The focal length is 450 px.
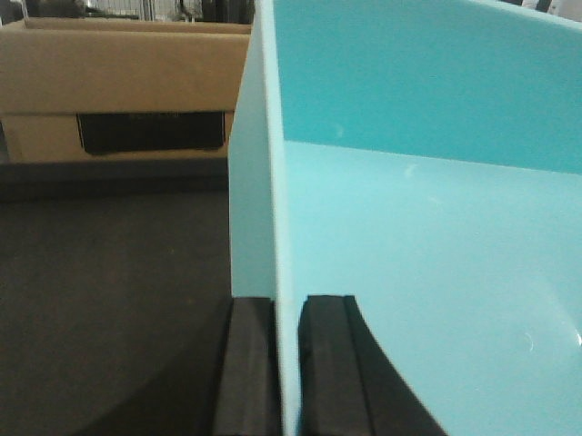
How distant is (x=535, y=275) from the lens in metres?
0.250

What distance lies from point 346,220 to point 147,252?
1.879ft

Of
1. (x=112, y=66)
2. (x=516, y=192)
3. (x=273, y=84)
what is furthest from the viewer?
(x=112, y=66)

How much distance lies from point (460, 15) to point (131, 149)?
661 mm

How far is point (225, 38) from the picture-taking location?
0.699 meters

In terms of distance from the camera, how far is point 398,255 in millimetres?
226

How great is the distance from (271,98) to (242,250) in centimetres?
7.0

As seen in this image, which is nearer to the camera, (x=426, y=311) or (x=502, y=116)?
(x=426, y=311)

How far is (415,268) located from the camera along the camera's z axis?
225 millimetres

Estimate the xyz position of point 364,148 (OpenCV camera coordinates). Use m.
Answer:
(0.049, -0.029, 0.263)

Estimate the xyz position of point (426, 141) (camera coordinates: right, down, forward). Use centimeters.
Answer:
(8.3, -3.3, 25.9)

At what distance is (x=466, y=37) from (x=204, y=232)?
0.637 metres

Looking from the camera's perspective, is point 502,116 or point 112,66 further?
point 112,66

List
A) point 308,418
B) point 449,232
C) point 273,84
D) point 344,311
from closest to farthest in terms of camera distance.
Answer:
point 308,418 → point 344,311 → point 273,84 → point 449,232

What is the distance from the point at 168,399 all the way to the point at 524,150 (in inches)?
10.64

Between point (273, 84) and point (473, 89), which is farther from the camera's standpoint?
point (473, 89)

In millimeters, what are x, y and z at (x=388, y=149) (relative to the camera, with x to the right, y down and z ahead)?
(64, -29, 265)

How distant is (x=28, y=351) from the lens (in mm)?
558

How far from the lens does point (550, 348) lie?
0.231 metres

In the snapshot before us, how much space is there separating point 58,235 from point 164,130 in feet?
0.809

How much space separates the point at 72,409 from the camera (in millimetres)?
500

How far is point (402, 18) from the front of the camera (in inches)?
8.28

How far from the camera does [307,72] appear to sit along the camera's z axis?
220 mm
